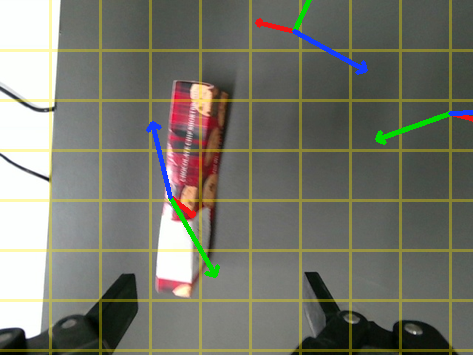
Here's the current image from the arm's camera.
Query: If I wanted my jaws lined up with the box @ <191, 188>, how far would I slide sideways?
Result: Roughly 0.037m left for the box @ <191, 188>.
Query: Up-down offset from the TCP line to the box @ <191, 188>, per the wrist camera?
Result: The box @ <191, 188> is 0.021m up.
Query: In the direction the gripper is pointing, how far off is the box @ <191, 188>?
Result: 0.143m.
